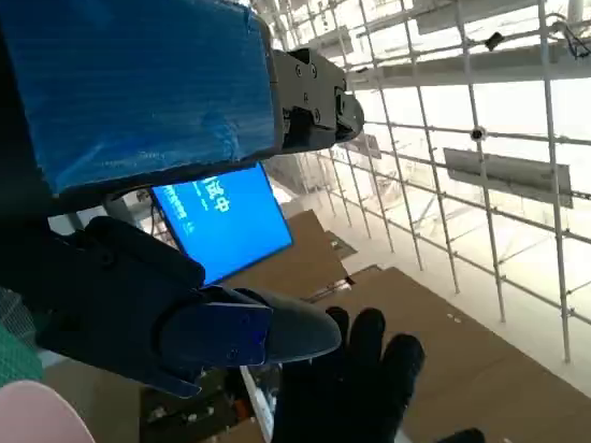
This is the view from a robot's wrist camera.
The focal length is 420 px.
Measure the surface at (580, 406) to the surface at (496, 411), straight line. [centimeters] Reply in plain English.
The direct distance between the surface at (580, 406) and the surface at (496, 411) works out to 40cm.
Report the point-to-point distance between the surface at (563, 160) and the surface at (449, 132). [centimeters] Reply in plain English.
From the surface at (563, 160) to the surface at (449, 132) it is 102cm.
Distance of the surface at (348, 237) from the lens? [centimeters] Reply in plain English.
The surface at (348, 237) sits 524cm from the camera.
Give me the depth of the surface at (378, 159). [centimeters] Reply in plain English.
Along the camera's viewing axis, the surface at (378, 159) is 474cm out.
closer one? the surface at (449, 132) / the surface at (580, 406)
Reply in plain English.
In this photo, of the surface at (449, 132) and the surface at (580, 406), the one closer to the camera is the surface at (580, 406).
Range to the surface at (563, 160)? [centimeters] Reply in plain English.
The surface at (563, 160) appears at a camera distance of 266cm.
